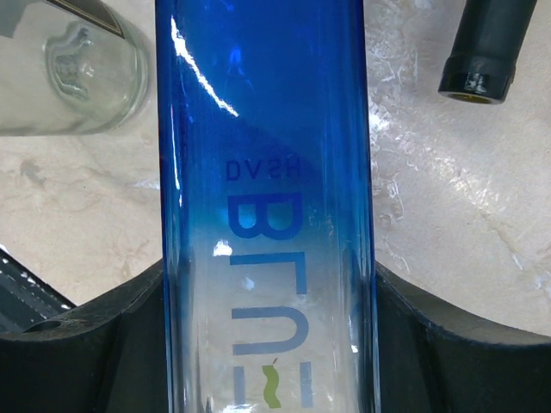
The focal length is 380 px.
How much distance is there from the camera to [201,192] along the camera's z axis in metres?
0.105

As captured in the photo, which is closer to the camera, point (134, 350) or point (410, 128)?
point (134, 350)

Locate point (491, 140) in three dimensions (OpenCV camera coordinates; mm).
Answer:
(130, -40, 224)

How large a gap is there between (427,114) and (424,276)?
0.342 feet

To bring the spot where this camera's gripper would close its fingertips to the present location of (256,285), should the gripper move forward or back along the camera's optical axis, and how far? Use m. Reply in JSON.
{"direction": "back", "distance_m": 0.044}

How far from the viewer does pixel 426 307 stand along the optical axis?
0.289ft

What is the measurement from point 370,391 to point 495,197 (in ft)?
0.574

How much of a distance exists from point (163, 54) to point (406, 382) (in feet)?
0.350

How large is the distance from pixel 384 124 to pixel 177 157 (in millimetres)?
161

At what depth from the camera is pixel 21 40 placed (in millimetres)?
143

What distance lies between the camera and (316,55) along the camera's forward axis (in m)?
0.106

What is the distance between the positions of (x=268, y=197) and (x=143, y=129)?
0.587 feet

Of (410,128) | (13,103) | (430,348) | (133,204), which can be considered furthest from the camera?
(133,204)

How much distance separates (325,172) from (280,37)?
0.040 metres

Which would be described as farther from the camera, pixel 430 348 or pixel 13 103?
pixel 13 103

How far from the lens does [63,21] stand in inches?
6.30

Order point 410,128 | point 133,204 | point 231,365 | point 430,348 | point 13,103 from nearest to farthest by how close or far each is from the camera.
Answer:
1. point 430,348
2. point 231,365
3. point 13,103
4. point 410,128
5. point 133,204

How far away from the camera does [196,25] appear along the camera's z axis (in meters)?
0.106

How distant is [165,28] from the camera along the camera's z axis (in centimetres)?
10.6

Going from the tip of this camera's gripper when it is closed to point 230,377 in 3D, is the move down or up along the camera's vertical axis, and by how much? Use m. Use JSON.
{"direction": "down", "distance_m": 0.020}

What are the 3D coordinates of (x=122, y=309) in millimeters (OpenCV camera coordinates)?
(-35, 23, 84)

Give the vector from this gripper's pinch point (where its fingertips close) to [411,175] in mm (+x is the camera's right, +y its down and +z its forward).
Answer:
(88, -47, 86)

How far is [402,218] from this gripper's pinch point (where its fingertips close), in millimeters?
126

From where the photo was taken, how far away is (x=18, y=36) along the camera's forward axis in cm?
14.1

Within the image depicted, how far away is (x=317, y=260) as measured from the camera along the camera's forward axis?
10.4 cm

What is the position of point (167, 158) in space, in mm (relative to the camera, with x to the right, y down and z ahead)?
(-30, -13, 106)

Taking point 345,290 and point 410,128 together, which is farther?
point 410,128
